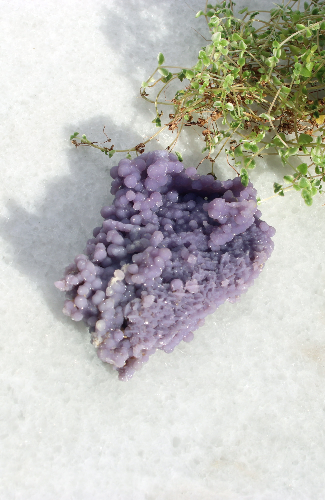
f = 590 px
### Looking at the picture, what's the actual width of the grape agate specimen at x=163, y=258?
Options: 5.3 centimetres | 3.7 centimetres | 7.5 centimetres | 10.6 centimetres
5.3 centimetres

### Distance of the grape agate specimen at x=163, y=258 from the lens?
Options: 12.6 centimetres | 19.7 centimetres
19.7 centimetres

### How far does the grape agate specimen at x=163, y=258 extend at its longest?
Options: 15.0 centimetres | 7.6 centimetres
7.6 centimetres

